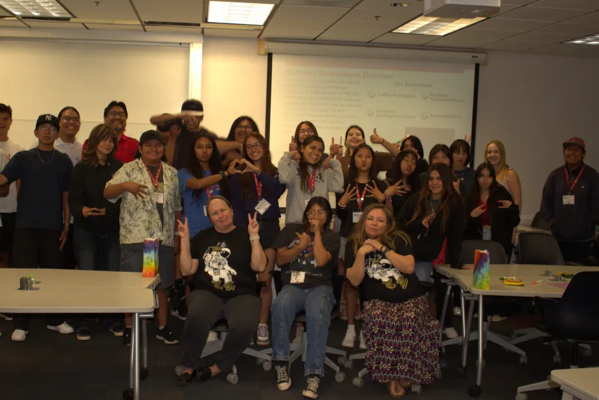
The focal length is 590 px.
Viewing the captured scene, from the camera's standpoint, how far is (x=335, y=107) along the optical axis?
24.2 ft

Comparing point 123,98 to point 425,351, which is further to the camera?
point 123,98

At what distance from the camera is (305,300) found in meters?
3.65

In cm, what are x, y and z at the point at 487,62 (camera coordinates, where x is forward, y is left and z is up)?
(770, -242, 177)

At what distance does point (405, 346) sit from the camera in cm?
349

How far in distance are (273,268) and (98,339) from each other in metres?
1.40

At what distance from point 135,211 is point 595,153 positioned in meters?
6.69

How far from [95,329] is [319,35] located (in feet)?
13.6

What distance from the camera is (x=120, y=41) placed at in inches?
272

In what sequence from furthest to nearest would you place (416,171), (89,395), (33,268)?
(416,171) > (33,268) > (89,395)

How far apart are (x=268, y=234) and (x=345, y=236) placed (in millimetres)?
659

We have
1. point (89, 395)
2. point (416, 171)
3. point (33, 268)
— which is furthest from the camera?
point (416, 171)

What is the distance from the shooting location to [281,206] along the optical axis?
713cm

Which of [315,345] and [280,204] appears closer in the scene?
[315,345]

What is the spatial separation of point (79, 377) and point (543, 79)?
22.3ft

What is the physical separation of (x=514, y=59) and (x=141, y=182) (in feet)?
18.7

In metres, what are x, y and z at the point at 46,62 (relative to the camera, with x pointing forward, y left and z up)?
(6.89, 3.00, 1.63)

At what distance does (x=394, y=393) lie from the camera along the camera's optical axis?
11.4 feet

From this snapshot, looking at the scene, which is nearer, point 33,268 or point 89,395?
point 89,395

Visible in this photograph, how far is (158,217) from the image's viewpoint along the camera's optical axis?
13.0ft

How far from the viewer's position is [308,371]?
3487 mm

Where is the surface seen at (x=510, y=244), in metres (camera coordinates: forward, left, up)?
(4.87, -1.71, -0.37)

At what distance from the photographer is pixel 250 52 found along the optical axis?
715 centimetres
